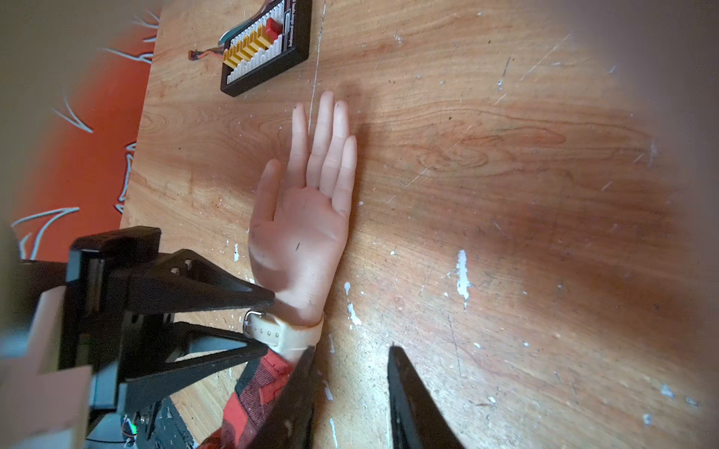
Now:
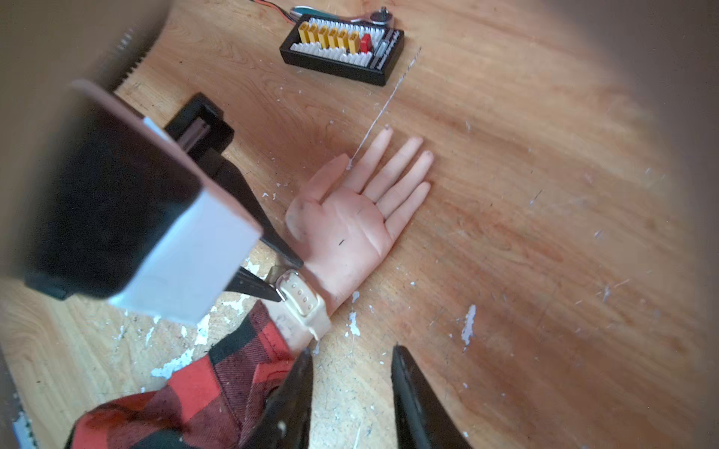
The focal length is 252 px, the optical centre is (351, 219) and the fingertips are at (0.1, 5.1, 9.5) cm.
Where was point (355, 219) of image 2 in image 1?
[303, 215]
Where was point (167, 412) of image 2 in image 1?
[230, 439]
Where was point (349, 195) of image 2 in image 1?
[293, 195]
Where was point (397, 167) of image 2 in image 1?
[322, 138]
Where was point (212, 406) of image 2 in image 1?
[246, 429]
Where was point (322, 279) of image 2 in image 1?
[288, 296]
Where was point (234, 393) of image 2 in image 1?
[256, 415]
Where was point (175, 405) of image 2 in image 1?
[232, 432]
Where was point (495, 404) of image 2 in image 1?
[519, 358]
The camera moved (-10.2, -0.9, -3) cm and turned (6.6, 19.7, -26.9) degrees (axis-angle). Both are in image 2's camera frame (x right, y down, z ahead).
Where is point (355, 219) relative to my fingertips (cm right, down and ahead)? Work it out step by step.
Same point in image 1: (303, 215)
Lens distortion: small
Corrected for the turn = (303, 215) rotated by (-6.6, -19.7, 26.9) degrees = (207, 198)
Shift in x = 207 - 355 = -148 px
Pixels from centre = 207 - 351 = -144 px
Depth = (focal length * move right - pixels from centre * move ahead) / shift = (252 * (-10.2) - (-144) * (-3)) / (-148) = (-2570.4 - 432) / (-148) = -3002.4 / (-148) = 20.3 cm
Right of the camera = (x - centre x) * depth / focal length = (355 - 351) * 20.3 / 252 = 0.3 cm
Down from the camera = (y - centre y) * depth / focal length = (219 - 219) * 20.3 / 252 = 0.0 cm
From the fingertips = (right, down, depth) - fingertips = (0.3, 0.0, 20.3) - (0.1, 5.1, 9.5) = (0.2, -5.1, 10.8) cm
Between the fingers? no
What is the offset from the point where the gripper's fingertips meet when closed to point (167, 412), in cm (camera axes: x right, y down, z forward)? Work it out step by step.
Same point in image 1: (230, 439)
Lens distortion: small
Corrected for the turn = (230, 439) rotated by (-6.6, -19.7, 26.9) degrees = (-97, 452)
Shift in x = -97 - 167 = -264 px
Pixels from centre = -97 - 351 = -448 px
Depth = (focal length * move right - pixels from centre * move ahead) / shift = (252 * (-10.2) - (-448) * (-3)) / (-264) = (-2570.4 - 1344) / (-264) = -3914.4 / (-264) = 14.8 cm
Right of the camera ≈ -10.9 cm
Down from the camera ≈ 10.6 cm
From the fingertips = (right, down, depth) - fingertips = (-10.9, 10.6, 14.8) - (0.1, 5.1, 9.5) = (-11.0, 5.5, 5.3) cm
Between the fingers? no
